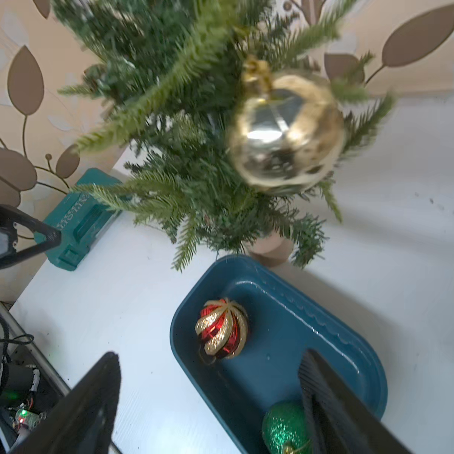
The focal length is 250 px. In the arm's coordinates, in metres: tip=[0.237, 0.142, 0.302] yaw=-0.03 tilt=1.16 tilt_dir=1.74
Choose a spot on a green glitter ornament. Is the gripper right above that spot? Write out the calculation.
Green glitter ornament: at (282, 428)
Spot straight below the gripper: (305, 414)
Gap right in the image: about -0.024 m
Gap up in the image: about -0.013 m
Image right, in the arm's axes = (cos(yaw), sin(yaw)) = (cos(-0.03), sin(-0.03)) = (1.000, -0.030)
Image up, in the arm's axes = (-sin(yaw), cos(yaw)) = (0.030, 1.000)
Move = gap right * image right + gap up * image up = -0.024 * (1.000, -0.030) + (-0.013) * (0.030, 1.000) = (-0.024, -0.012) m
New position = tip + move = (0.237, 0.142) + (-0.024, -0.012) = (0.213, 0.130) m
Distance to move = sqrt((-0.024)^2 + (-0.012)^2) = 0.027 m
Lined up (within 0.02 m)? 0.027 >= 0.02, so no
